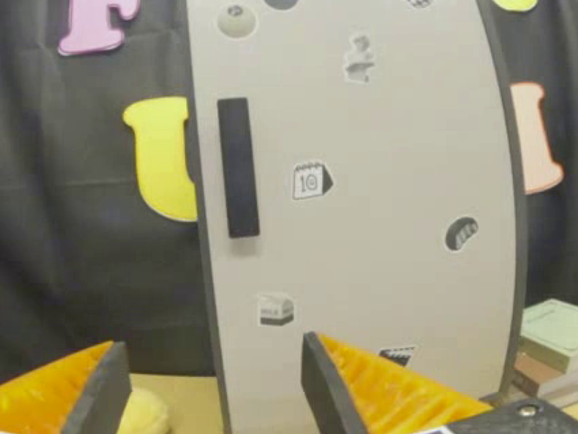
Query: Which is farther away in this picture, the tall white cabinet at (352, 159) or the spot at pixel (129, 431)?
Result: the spot at pixel (129, 431)
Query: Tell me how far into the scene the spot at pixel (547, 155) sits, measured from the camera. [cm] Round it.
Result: 96 cm
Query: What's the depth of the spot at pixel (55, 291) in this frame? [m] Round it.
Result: 0.95 m
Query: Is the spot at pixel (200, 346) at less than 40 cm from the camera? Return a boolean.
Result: false
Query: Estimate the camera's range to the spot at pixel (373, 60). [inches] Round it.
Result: 18 in
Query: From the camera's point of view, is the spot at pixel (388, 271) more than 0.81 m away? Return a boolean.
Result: false
